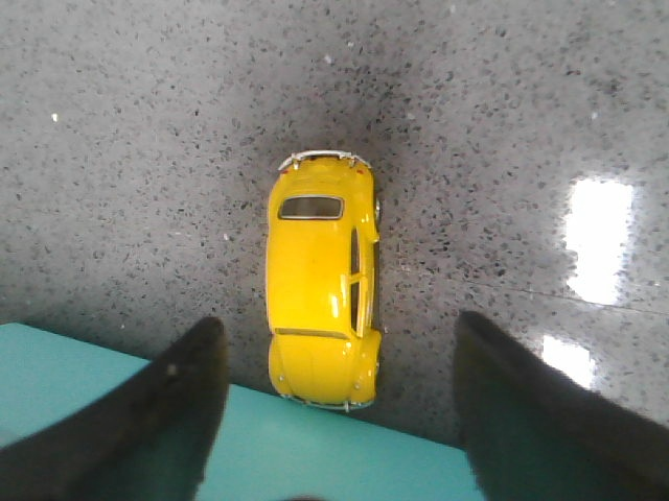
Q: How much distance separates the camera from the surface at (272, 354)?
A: 223 mm.
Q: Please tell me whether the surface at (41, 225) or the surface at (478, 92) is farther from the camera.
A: The surface at (41, 225).
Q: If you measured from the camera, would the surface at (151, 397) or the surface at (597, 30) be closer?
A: The surface at (151, 397).
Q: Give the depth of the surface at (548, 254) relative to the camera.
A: 210 mm.
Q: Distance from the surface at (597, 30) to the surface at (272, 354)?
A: 183 mm.
